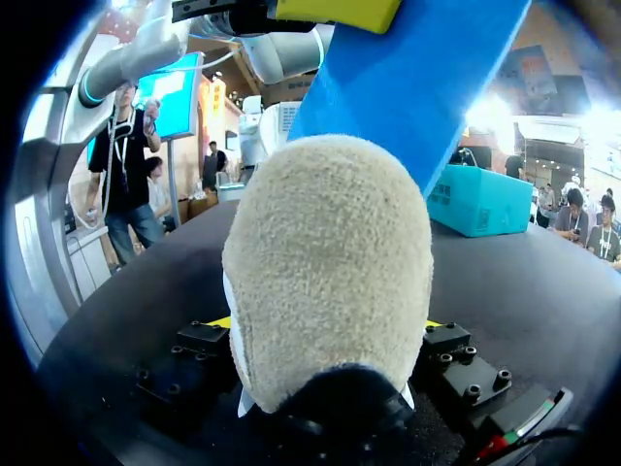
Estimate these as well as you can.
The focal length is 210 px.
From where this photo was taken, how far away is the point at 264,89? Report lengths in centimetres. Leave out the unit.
525.0

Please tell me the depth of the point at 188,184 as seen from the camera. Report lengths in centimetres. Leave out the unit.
334.1

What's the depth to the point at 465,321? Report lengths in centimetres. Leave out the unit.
13.9

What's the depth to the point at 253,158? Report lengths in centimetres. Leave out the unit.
177.8

